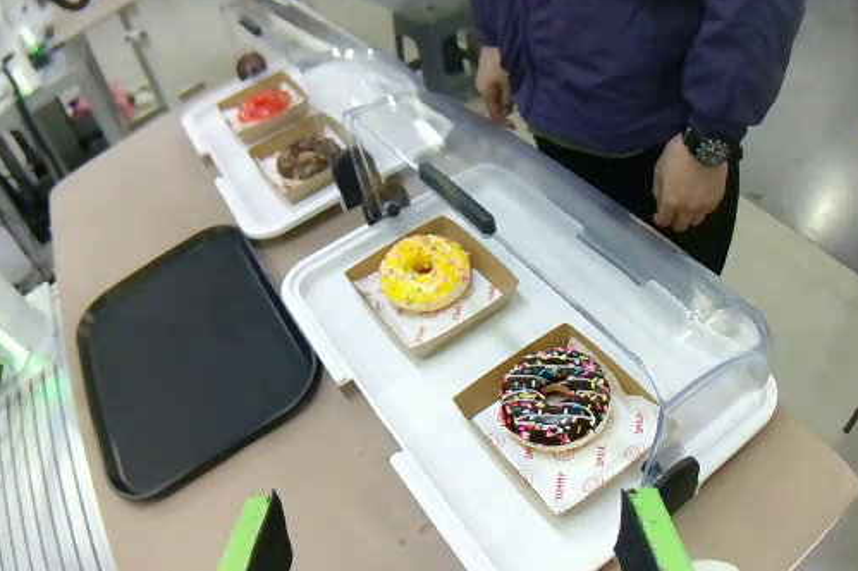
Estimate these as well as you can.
**Would turning the camera right swing it away from or toward the black tray at pixel <195, 356>?
[A] away from [B] toward**
A

**To set a cup down as far from the black tray at pixel <195, 356> as possible, which side of the image should it go on, right or left?
[A] right [B] left**
A

